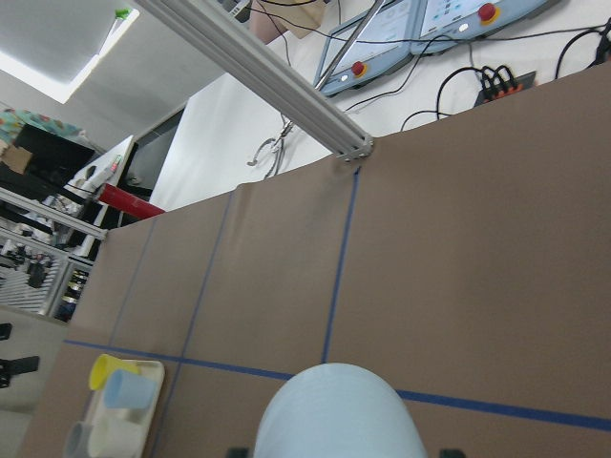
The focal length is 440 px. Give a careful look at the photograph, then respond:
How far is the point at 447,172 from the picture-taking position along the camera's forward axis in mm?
619

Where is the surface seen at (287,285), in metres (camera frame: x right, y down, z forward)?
(-0.033, 0.101, 0.766)

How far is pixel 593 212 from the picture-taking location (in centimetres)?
46.2

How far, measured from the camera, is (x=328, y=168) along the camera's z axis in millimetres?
818

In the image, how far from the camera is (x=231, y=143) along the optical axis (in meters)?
1.41

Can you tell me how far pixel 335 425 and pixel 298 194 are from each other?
2.387 feet

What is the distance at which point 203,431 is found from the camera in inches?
30.03

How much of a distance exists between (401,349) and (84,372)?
103.9cm

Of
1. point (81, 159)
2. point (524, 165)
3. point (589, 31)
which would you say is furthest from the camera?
point (81, 159)

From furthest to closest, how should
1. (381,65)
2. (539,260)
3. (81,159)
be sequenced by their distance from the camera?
1. (81,159)
2. (381,65)
3. (539,260)

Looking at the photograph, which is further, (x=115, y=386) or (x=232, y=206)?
(x=232, y=206)

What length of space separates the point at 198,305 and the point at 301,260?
0.31m

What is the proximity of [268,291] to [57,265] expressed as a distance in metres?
1.67

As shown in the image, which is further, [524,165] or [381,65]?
[381,65]

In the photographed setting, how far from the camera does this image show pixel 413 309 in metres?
0.57

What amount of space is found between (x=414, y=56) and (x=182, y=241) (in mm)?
704

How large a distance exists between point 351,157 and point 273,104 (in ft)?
0.56

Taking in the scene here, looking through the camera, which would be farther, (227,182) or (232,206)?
(227,182)

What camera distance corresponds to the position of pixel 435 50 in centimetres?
86.9

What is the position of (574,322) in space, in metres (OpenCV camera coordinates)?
(0.263, 0.093, 0.433)

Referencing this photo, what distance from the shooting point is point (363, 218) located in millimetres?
701

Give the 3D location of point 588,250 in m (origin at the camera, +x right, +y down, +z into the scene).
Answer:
(0.288, 0.023, 0.450)

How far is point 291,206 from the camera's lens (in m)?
0.85
